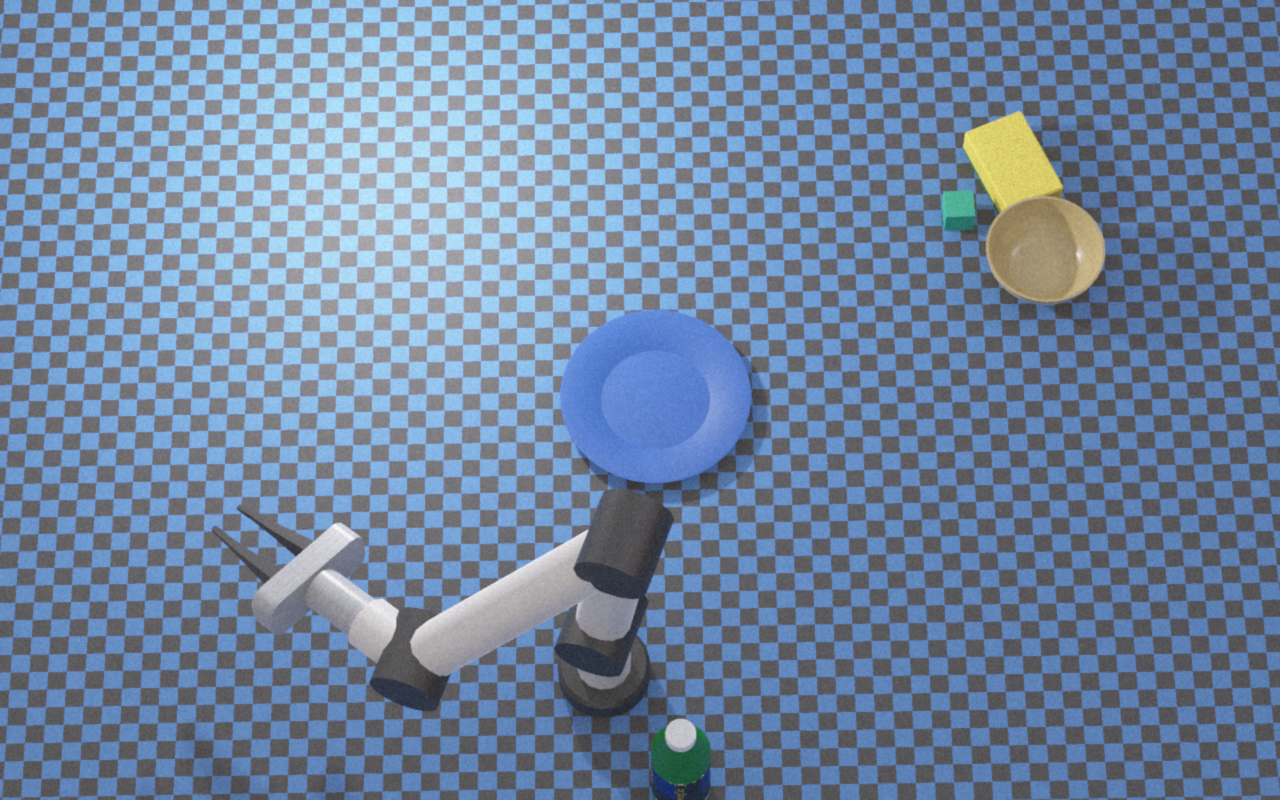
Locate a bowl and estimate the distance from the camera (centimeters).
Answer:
(1045,250), 387.9 centimeters

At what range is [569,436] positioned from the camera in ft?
12.450

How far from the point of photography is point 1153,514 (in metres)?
3.748

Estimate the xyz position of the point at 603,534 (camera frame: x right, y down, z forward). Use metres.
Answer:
(-0.034, 0.126, 3.301)

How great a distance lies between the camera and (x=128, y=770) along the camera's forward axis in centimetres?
364.0

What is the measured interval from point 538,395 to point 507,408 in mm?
37

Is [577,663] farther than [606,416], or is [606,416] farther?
[606,416]

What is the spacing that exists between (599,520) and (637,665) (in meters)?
0.370

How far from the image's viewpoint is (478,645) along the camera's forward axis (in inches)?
135.46

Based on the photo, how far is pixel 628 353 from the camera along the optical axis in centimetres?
383.0

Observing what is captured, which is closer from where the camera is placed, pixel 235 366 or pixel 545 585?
pixel 545 585

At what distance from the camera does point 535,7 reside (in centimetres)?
402.4

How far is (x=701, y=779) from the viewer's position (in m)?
3.530

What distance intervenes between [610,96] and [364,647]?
2.559 ft

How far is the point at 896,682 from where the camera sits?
3.671m

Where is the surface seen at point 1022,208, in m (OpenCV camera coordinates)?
(0.420, -0.210, 3.862)

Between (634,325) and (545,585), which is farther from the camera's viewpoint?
(634,325)

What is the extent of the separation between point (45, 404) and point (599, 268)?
24.49 inches

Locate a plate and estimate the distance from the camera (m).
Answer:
[655,396], 3.809 m
